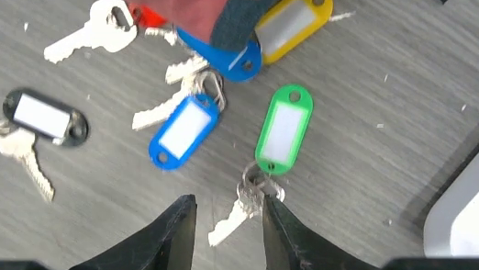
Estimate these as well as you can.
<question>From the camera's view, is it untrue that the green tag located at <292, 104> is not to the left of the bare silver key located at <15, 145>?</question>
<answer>No.</answer>
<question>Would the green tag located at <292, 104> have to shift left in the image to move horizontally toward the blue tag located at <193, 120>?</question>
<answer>Yes.</answer>
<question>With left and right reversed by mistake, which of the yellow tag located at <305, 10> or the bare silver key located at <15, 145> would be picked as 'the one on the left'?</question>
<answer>The yellow tag.</answer>
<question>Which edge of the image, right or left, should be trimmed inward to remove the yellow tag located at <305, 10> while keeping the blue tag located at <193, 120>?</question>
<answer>Right.</answer>
